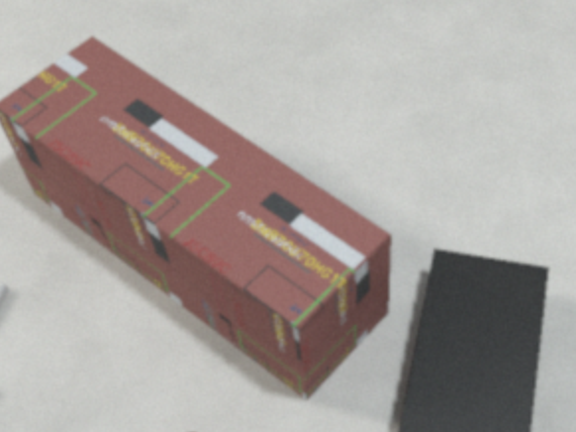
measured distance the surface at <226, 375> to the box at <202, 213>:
9 centimeters
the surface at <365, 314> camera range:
47 centimeters
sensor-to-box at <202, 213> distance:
46 centimeters
